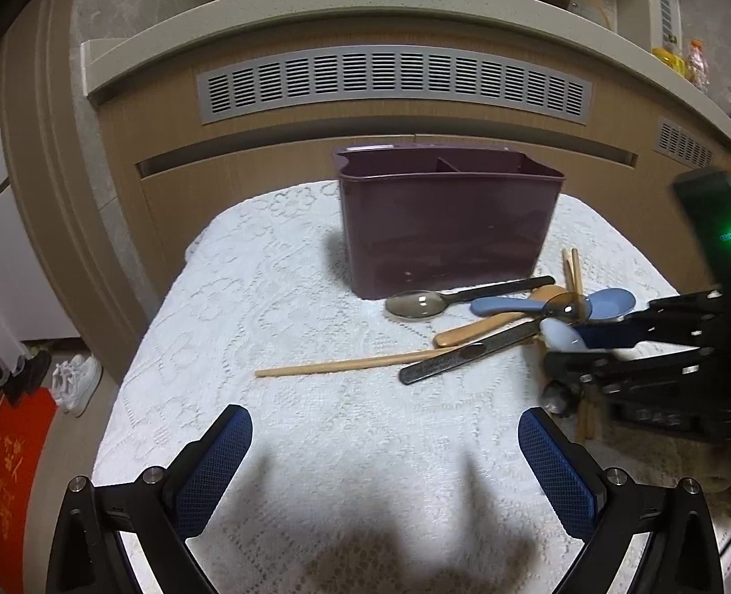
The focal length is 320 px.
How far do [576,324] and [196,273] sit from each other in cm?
35.1

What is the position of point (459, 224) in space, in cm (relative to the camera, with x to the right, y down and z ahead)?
(7.0, -5.5, 22.4)

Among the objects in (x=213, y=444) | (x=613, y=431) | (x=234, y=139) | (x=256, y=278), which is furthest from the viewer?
(x=234, y=139)

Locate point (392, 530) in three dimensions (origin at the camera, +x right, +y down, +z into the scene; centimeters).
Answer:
(1.2, 11.3, 12.2)

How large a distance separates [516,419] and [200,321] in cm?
25.5

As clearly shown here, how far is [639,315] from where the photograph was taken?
0.435 feet

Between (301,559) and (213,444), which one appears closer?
(213,444)

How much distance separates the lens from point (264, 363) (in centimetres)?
21.0

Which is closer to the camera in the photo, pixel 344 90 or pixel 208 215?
pixel 344 90

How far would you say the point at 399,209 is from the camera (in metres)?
0.209

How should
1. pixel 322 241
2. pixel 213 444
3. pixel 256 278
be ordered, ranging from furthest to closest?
pixel 322 241
pixel 256 278
pixel 213 444

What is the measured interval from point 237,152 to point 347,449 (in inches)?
16.56

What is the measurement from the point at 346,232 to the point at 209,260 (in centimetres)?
18.7

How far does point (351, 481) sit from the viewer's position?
14.5 cm

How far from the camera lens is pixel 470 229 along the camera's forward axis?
0.749 feet

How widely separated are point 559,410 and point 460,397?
6.5 centimetres

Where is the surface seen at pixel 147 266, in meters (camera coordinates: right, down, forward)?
(-0.419, -0.064, 0.498)

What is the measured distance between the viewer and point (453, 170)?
249 mm

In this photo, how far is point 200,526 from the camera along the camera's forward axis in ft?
0.203

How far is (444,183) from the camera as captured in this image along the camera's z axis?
0.657 ft

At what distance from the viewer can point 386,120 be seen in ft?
1.274

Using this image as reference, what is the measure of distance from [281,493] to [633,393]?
0.171 meters
